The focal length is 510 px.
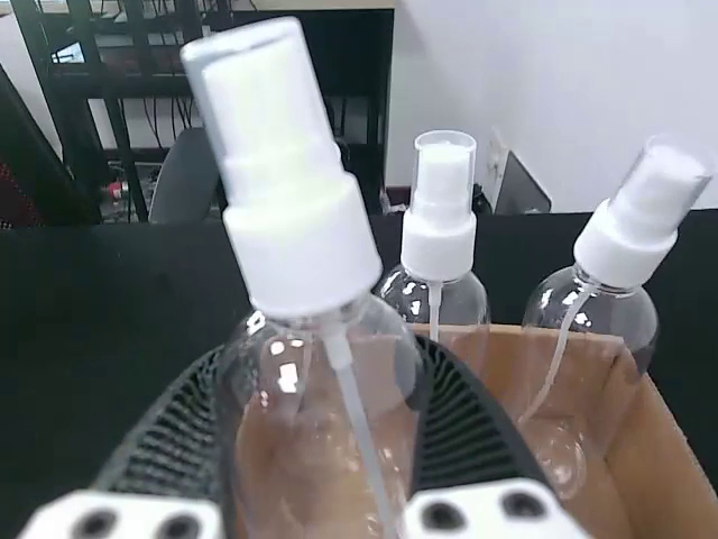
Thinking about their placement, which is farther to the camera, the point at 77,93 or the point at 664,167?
the point at 77,93

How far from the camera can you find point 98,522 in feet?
0.241

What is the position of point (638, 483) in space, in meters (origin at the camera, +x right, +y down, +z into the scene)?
(0.106, 0.081, 0.188)

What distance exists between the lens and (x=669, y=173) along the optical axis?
12.9 cm

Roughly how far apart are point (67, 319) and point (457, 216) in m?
0.239

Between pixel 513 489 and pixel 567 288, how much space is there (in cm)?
10.4

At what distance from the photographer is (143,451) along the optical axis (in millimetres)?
88

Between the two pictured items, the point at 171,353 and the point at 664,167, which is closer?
the point at 664,167

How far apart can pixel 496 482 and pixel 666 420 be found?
127mm

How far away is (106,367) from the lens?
26.2 cm

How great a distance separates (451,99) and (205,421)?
179.0 cm

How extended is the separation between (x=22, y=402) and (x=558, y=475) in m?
0.246

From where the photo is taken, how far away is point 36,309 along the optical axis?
29.4cm

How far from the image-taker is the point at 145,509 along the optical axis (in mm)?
76

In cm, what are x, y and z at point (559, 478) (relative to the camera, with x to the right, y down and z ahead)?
(8.4, 8.7, 20.7)

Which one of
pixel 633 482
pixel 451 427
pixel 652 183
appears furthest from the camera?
pixel 633 482

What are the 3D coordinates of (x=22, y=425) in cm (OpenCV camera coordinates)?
(-15.2, 7.5, 23.6)

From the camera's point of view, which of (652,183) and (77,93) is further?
(77,93)

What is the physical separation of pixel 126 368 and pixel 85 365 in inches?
0.86

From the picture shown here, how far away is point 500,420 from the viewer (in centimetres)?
9.5

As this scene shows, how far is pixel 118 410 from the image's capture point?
0.242 meters

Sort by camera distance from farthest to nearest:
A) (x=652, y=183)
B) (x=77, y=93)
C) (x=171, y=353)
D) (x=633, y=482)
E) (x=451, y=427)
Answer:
(x=77, y=93), (x=171, y=353), (x=633, y=482), (x=652, y=183), (x=451, y=427)

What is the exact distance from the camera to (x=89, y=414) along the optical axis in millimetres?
240
